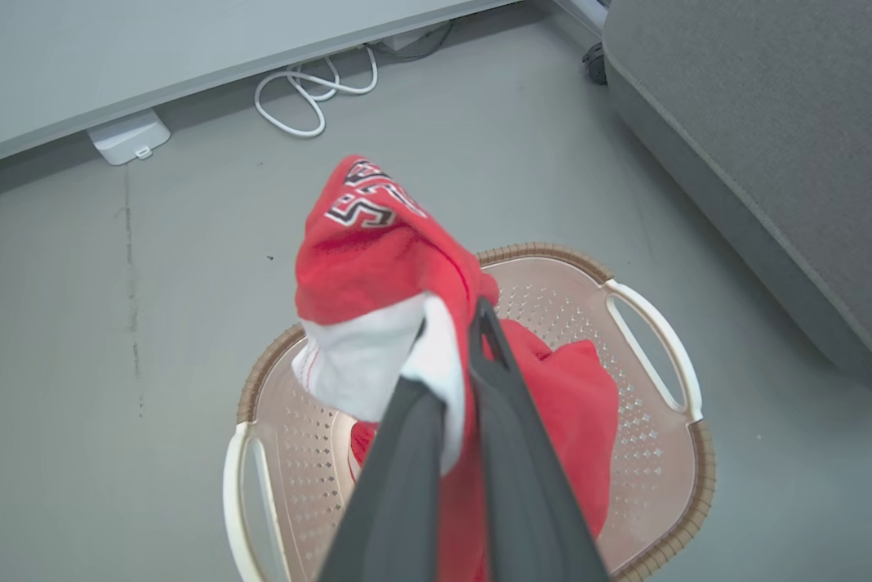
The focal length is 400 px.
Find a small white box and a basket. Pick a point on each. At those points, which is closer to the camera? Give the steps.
Small white box: at (125, 140), depth ≈ 53.4 cm
Basket: at (560, 288), depth ≈ 33.9 cm
Comparison: 33.9 < 53.4
Answer: basket
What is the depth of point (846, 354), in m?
0.359
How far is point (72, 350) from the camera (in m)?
0.426
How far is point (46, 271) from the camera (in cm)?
46.9
